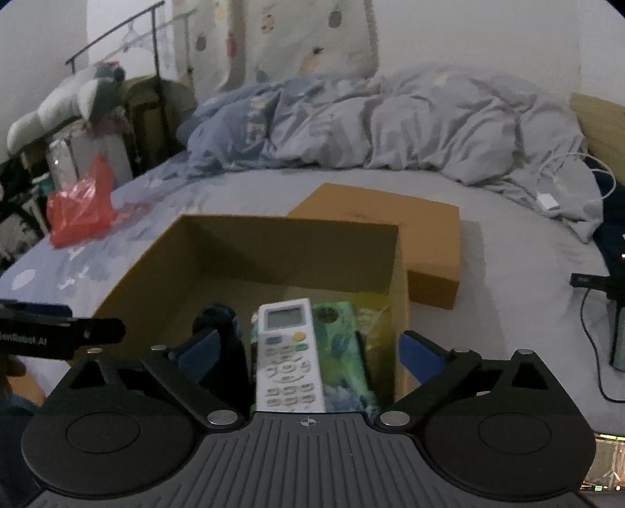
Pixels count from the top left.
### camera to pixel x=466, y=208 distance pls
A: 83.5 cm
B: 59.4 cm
B

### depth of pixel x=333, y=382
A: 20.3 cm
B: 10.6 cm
A

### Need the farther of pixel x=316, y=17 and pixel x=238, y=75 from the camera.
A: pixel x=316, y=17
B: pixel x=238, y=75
B

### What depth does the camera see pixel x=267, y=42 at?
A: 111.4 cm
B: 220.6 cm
A

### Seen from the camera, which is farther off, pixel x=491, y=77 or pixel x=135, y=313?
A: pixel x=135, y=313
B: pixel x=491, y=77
B

